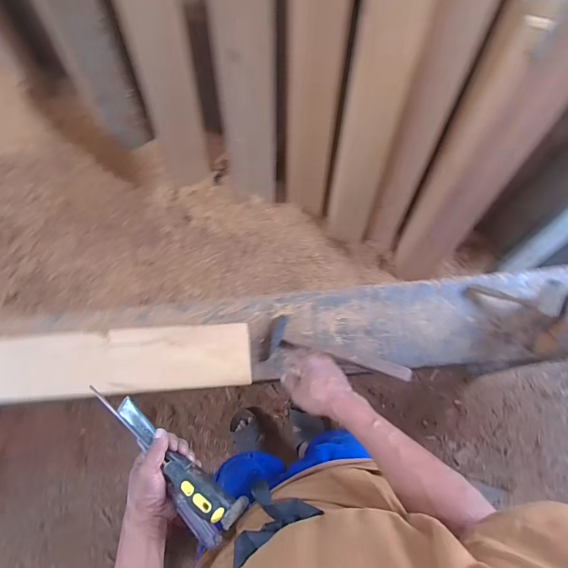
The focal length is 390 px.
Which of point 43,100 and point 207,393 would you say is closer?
point 43,100

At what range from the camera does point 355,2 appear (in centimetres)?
73.5

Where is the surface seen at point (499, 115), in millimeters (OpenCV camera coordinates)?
(447, -345, 842)

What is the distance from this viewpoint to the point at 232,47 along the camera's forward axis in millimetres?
759

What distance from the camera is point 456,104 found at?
35.50 inches

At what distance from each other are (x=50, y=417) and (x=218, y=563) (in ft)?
3.694

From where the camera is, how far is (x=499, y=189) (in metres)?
0.939

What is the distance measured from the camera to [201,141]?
3.085 feet

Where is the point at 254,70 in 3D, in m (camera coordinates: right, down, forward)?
(-0.059, -0.422, 0.807)

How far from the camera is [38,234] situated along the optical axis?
91.7cm

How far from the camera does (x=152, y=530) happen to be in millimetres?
489

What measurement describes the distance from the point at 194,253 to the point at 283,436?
702 mm

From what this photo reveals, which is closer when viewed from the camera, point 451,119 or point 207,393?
point 451,119

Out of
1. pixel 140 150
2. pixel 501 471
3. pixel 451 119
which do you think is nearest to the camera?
pixel 451 119

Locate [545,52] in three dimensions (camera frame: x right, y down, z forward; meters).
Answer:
(0.467, -0.411, 0.735)

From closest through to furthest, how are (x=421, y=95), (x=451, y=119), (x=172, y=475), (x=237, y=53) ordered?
(x=172, y=475) < (x=237, y=53) < (x=421, y=95) < (x=451, y=119)

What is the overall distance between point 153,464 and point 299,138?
752mm

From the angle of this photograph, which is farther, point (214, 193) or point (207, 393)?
point (207, 393)

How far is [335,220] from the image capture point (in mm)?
1228

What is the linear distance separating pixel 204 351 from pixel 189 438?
72.8 centimetres

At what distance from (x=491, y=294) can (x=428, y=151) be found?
16.08 inches

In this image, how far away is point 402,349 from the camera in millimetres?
787

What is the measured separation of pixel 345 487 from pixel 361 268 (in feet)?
2.784
